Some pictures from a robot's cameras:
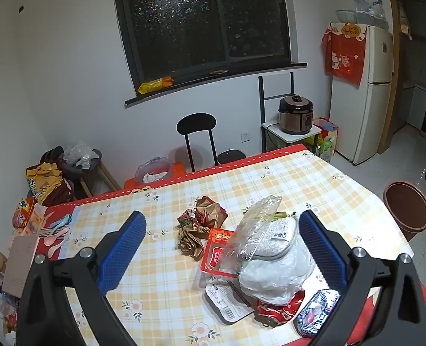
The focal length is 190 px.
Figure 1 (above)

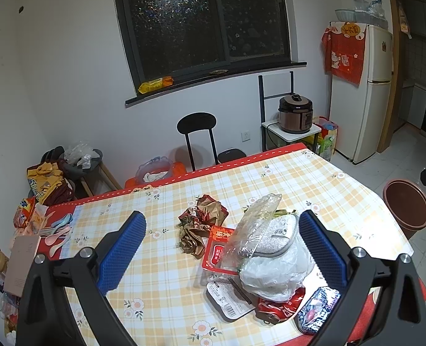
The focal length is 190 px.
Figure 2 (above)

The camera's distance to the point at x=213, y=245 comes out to 41 centimetres.
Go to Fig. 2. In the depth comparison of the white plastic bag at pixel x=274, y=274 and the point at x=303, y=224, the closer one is the point at x=303, y=224.
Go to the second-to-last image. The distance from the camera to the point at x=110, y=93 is 110 centimetres.
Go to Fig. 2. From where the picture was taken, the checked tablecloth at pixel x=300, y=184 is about 59 centimetres away.
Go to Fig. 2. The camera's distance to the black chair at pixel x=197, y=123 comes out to 116 centimetres.
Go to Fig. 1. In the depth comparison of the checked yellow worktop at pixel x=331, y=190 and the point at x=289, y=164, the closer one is the checked yellow worktop at pixel x=331, y=190.
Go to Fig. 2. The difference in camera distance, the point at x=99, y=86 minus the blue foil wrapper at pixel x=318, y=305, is 77 centimetres.
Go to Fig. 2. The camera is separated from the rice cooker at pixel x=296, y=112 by 126 centimetres.
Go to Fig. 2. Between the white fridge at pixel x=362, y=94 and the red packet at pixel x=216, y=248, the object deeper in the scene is the white fridge.
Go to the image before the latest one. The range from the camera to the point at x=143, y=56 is 113 centimetres.
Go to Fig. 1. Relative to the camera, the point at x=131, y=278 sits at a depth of 43 centimetres.
